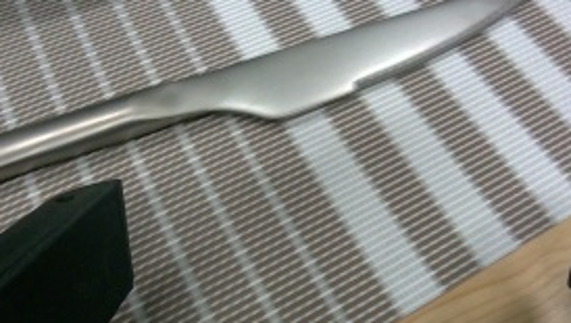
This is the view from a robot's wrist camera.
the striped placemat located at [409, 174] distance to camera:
11.4 cm
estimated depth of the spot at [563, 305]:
9.8 cm
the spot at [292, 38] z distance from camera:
13.5 cm
